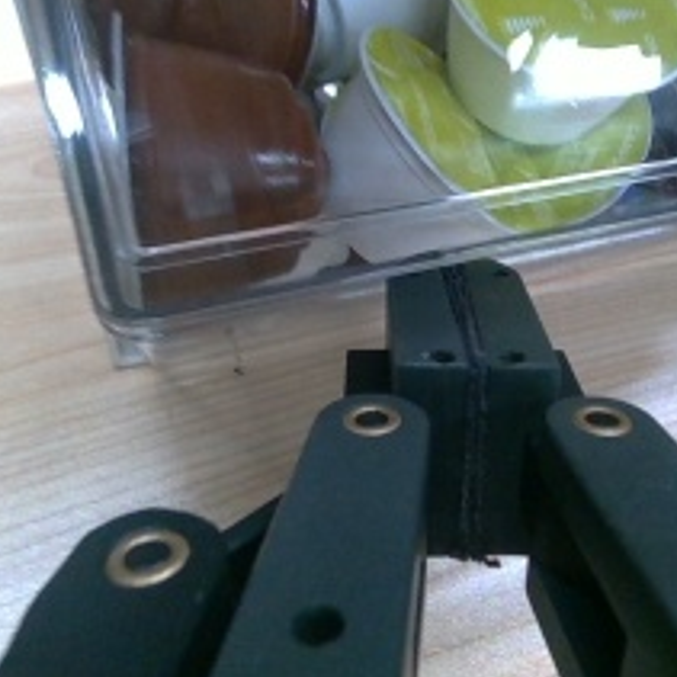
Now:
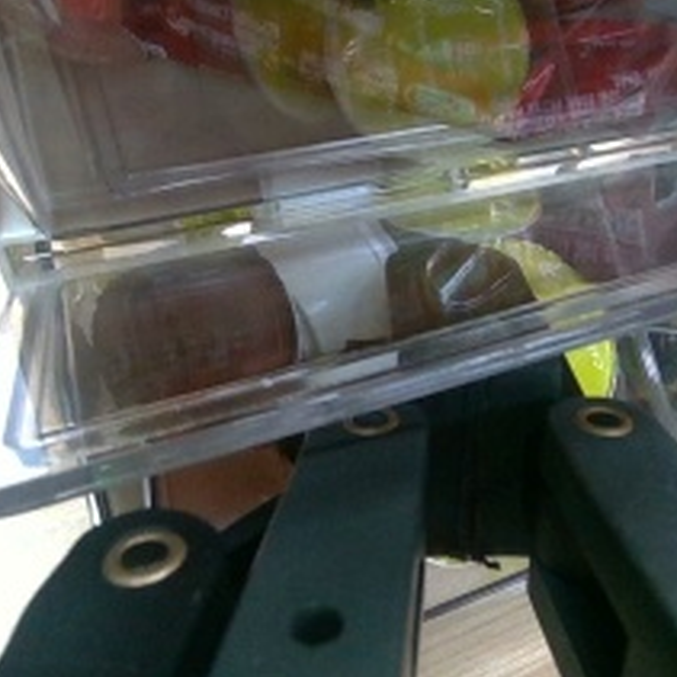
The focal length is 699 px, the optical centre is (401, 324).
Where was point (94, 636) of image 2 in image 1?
on the gripper
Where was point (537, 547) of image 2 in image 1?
on the gripper
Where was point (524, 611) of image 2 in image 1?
hidden
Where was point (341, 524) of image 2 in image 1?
on the gripper
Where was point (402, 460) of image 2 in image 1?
on the gripper
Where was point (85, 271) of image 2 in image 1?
out of view
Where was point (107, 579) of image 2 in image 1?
on the gripper
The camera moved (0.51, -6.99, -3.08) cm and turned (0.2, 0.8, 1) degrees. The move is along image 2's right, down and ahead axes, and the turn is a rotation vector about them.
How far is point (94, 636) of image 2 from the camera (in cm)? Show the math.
In image 1: it moves with the camera, so can't triangulate
Depth ≈ 5.2 cm
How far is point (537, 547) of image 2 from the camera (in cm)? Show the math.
In image 1: it moves with the camera, so can't triangulate
Depth ≈ 8.3 cm
